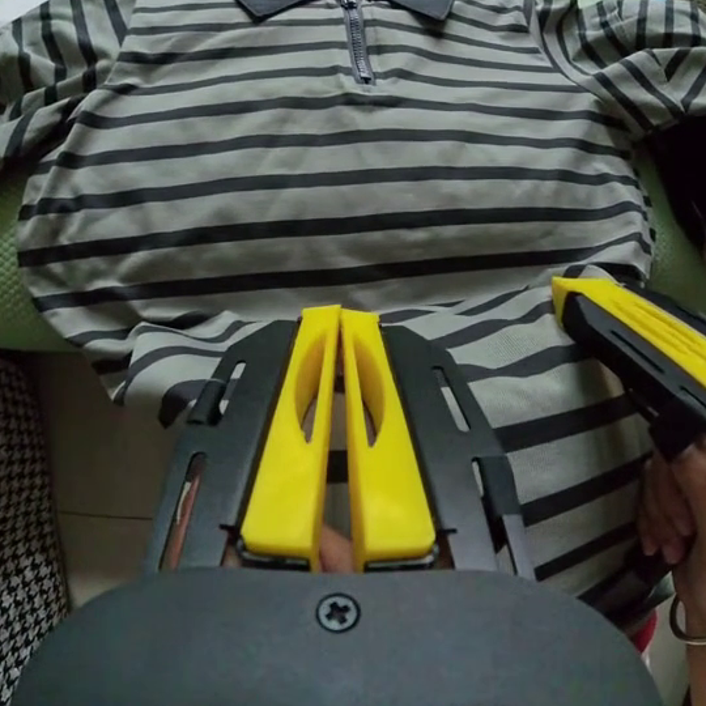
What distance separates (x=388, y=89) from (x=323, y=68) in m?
0.057

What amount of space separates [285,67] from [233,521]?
1.059ft

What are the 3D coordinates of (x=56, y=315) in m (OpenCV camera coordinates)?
(-0.211, -0.024, 0.208)

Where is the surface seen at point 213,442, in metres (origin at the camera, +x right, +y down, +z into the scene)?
(-0.032, 0.020, 0.078)

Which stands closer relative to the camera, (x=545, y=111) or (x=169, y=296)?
(x=169, y=296)

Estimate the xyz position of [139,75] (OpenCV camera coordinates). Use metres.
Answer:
(-0.180, -0.232, 0.221)

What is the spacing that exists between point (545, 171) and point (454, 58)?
148 millimetres

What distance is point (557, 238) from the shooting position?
0.274m

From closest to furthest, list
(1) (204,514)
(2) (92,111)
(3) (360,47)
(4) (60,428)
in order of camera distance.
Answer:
(1) (204,514) → (2) (92,111) → (3) (360,47) → (4) (60,428)

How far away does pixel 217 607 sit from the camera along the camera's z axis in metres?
0.048

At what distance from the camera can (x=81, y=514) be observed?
21.34 inches

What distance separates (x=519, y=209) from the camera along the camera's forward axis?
10.39 inches

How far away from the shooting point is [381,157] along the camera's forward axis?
247mm

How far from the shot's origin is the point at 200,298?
23.6 centimetres

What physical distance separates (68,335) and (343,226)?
8.32 inches

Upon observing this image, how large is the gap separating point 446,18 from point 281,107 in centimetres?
22.7

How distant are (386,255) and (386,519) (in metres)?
0.213

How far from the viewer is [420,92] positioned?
0.860ft

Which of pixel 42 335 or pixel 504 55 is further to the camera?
pixel 504 55

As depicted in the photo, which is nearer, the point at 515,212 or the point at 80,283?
the point at 80,283

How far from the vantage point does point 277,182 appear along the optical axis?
23.6 cm

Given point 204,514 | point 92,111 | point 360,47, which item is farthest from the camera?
point 360,47

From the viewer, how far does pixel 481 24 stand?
0.291m
